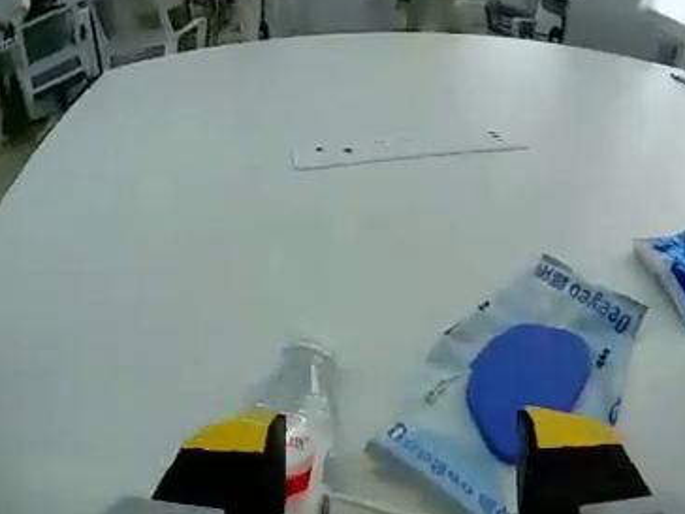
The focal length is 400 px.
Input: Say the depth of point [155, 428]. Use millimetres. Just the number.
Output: 223
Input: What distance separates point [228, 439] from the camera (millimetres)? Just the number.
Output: 93
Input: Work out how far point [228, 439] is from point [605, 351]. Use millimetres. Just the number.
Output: 262
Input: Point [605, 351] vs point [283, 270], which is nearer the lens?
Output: point [605, 351]
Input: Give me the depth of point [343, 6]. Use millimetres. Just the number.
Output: 1326
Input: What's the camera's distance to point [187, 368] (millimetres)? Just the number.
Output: 256
